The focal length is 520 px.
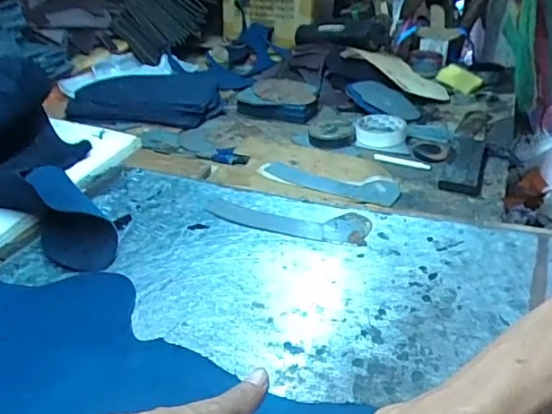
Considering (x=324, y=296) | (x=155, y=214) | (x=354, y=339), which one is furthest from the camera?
(x=155, y=214)

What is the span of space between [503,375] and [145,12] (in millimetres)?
1163

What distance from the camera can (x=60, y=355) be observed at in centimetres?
49.5

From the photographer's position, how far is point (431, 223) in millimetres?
616

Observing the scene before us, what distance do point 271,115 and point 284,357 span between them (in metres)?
0.614

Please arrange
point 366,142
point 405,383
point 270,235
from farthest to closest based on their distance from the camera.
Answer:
point 366,142, point 270,235, point 405,383

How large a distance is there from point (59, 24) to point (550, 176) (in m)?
1.180

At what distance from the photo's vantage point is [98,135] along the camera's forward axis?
33.96 inches

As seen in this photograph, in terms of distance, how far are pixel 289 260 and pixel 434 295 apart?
16.2 centimetres

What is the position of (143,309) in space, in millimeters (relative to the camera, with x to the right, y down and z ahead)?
(-138, 107, 542)

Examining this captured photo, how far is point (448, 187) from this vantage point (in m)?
0.731

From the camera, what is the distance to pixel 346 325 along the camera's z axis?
0.502 meters

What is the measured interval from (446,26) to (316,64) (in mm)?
340

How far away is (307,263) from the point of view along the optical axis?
1.919 feet

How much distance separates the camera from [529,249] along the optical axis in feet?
1.810

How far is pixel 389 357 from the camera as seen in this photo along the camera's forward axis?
0.465m

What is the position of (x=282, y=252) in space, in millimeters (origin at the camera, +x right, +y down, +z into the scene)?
(8, 53, 605)

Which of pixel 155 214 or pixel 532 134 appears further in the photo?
pixel 532 134

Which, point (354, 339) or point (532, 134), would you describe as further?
point (532, 134)

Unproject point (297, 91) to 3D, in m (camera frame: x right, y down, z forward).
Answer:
(0.042, -0.230, 1.035)

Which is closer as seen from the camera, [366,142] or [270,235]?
[270,235]

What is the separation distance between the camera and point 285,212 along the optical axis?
67.6 cm
